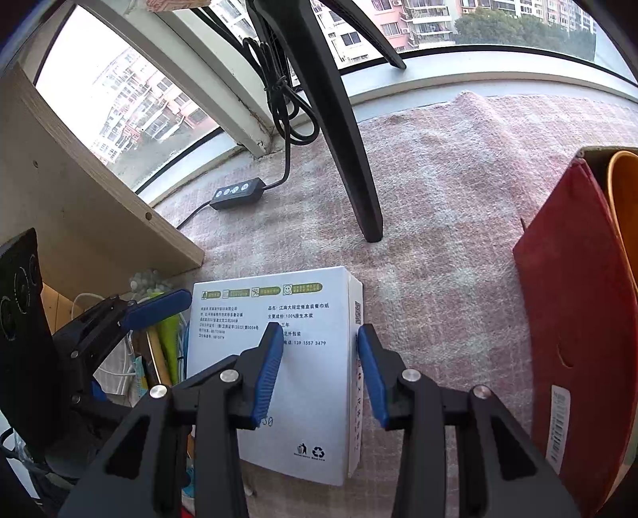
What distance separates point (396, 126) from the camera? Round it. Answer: ~0.18 m
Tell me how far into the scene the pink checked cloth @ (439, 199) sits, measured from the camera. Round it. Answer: ~0.15 m
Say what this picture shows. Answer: A black and blue gripper is positioned at a white printed box on a checked cloth next to a window overlooking apartment buildings.
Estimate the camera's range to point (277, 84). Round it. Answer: ~0.11 m
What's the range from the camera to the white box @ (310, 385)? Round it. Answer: ~0.11 m
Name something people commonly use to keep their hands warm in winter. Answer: Gloves or mittens.
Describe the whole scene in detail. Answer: A black gripper with blue-tipped jaws reaches toward a white box with printed text, which sits on a pinkish checked cloth beside a window. A dark red container stands on the right, a black cable with a small inline controller lies near the window, and assorted items are gathered on the left. Apartment buildings and trees are visible outside.
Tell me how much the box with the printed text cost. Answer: Can't tell from the photo.
